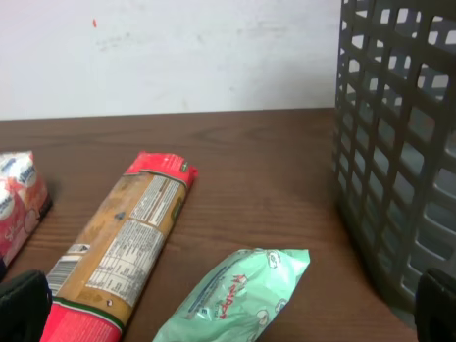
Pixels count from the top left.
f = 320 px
Prompt: Work out how far left or right the mint-green packet is from the claw.
Response: 2.8cm to the right or so.

Prompt: Along the approach axis only, how far from the fingertips to the mint-green packet?
Response: 9.5cm or so.

Prompt: how much up/down does the arm need to go, in the gripper frame, to face the mint-green packet straight on
Response: 10.3cm down.

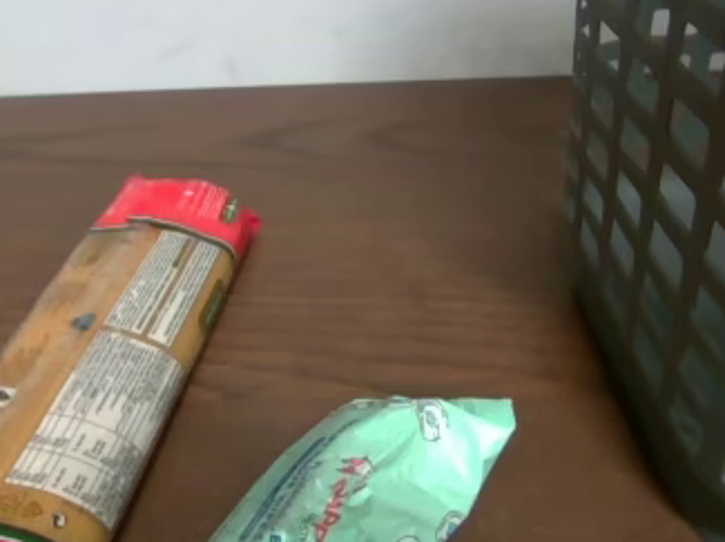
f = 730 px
Prompt: Work out how far left or right the mint-green packet is from the claw.
Response: 2.6cm to the right or so.

Prompt: Along the approach axis only, how far from the fingertips to the mint-green packet?
Response: 9.2cm or so.

Prompt: how much up/down does the arm need to go, in the gripper frame, to face the mint-green packet straight on
Response: 10.4cm down.

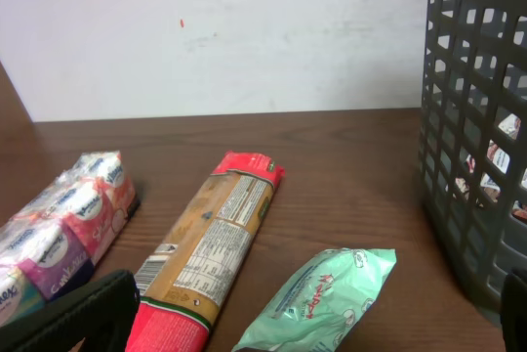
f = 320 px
Prompt: Work out how far left or right the mint-green packet is from the claw.
Response: 2.6cm to the right or so.

Prompt: Along the approach axis only, how far from the fingertips to the mint-green packet?
Response: 9.2cm or so.

Prompt: how much up/down does the arm need to go, in the gripper frame, to face the mint-green packet straight on
Response: 10.4cm down.

